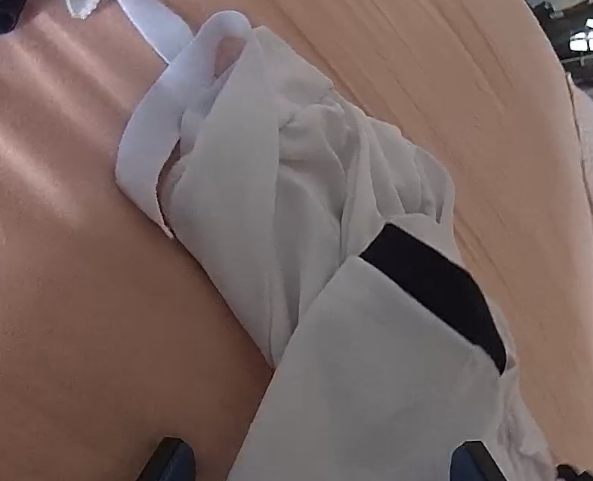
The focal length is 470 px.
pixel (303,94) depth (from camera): 17.2cm
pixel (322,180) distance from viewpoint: 16.2cm
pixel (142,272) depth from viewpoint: 11.9cm
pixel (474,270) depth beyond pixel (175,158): 13.6cm
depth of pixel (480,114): 36.9cm
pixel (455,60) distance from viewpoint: 36.6cm
